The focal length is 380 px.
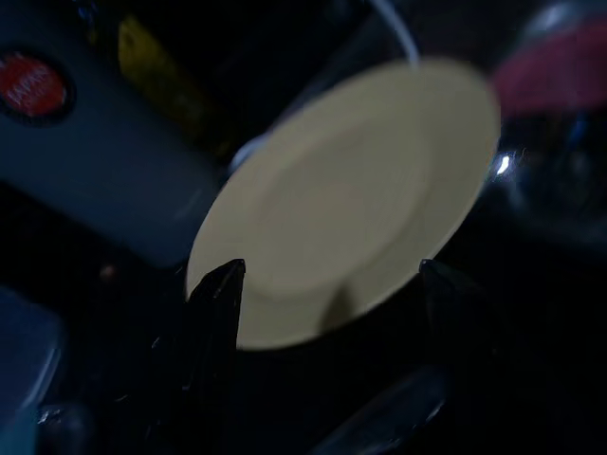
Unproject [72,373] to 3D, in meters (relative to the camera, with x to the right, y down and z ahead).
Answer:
(-0.210, 0.131, 0.339)

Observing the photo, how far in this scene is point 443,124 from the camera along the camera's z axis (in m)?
0.216

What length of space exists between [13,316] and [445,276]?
1.262 ft

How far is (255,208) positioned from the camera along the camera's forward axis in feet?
0.878

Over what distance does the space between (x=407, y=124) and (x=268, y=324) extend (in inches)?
5.95

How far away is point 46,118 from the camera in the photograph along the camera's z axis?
24.4 centimetres

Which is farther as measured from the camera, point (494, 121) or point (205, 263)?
point (205, 263)

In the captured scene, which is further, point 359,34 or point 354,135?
point 359,34

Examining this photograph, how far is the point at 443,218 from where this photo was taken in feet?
0.547

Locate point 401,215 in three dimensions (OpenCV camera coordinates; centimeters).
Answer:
(4.9, -0.7, 19.0)

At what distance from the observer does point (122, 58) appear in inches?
15.65

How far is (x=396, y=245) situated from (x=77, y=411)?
0.231 meters

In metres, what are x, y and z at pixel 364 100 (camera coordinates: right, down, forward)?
(0.044, -0.093, 0.273)

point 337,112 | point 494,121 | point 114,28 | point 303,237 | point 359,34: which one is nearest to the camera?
point 494,121

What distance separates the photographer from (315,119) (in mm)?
300

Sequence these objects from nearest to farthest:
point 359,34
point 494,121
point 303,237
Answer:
point 494,121, point 303,237, point 359,34

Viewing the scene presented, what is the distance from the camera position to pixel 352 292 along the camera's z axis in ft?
0.561

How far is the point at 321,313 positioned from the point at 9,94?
0.234m

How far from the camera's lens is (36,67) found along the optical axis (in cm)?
23.5

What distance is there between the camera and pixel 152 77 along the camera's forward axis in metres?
0.411

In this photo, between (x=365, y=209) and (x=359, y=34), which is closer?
(x=365, y=209)

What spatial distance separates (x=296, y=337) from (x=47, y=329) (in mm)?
307

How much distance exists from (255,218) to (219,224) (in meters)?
0.026
